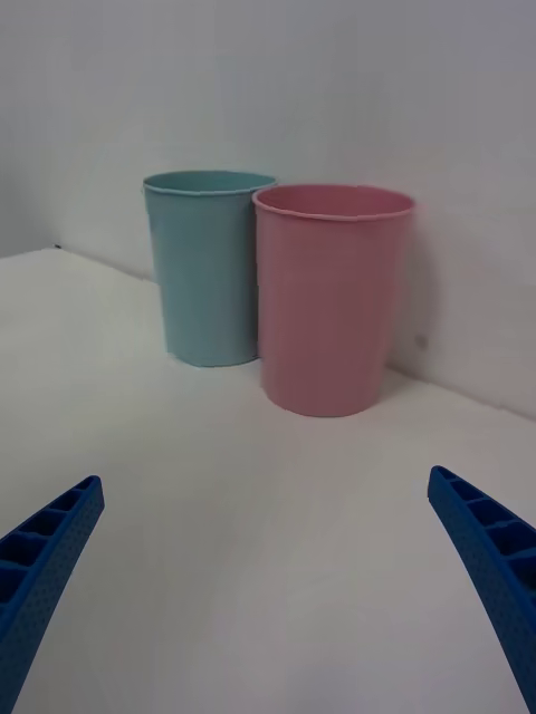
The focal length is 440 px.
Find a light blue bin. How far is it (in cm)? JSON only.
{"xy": [203, 239], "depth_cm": 48.8}
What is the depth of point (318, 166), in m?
0.541
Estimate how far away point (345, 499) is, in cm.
39.4
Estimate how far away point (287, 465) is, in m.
0.430
